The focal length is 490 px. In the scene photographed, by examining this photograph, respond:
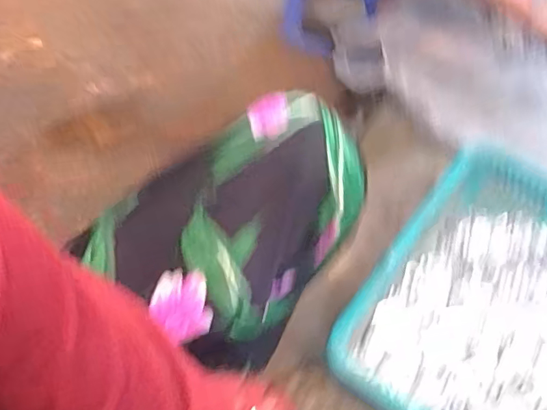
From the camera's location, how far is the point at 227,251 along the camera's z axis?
13.48 inches

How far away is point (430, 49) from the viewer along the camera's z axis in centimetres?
92.3

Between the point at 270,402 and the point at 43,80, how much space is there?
2.958 ft

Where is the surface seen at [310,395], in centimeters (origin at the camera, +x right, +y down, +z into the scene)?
(4.7, 23.9, 57.4)

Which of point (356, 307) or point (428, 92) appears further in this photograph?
point (428, 92)

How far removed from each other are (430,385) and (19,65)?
108.5 centimetres

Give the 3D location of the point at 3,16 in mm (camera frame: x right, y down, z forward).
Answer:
(-620, -418, 1284)

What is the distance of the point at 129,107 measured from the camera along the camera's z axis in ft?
3.545

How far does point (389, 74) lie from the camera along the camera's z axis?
0.883 metres

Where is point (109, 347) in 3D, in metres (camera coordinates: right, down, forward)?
(-0.075, 0.067, 0.223)

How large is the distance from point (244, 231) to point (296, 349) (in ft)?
1.129

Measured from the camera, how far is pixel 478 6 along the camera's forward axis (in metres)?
0.894

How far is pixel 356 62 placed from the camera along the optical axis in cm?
96.7

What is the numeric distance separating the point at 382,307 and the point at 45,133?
2.551ft

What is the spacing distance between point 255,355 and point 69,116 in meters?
0.788

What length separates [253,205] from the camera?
1.127 feet

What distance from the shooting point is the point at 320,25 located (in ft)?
3.827

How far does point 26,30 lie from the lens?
1.220 metres

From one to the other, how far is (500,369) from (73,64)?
1060 millimetres
